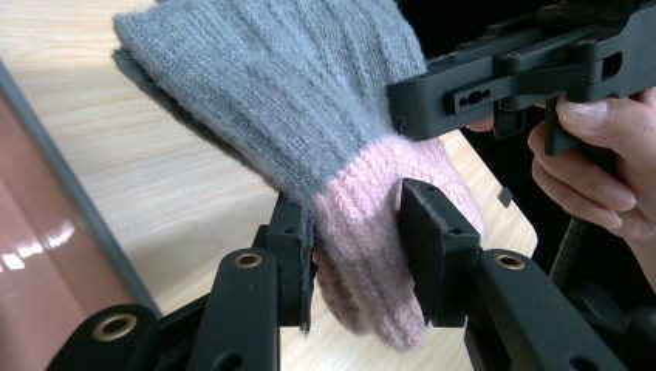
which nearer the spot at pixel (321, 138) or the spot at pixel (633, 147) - the spot at pixel (321, 138)
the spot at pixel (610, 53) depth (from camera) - 4.6 inches
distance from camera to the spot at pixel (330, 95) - 4.6 inches
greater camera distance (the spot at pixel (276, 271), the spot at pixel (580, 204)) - the spot at pixel (580, 204)
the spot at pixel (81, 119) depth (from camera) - 9.2 inches
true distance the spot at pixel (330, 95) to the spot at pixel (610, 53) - 3.9 inches
